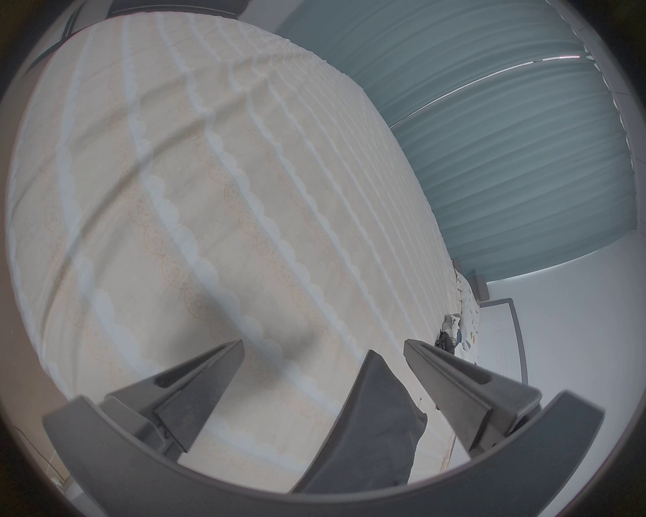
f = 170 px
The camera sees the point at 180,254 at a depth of 0.11 meters.
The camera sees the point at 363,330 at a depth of 0.23 meters.
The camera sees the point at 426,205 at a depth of 0.93 meters.
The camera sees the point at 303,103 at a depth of 0.28 meters.
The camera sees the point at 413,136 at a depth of 1.11 meters.
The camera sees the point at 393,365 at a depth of 0.27 meters.
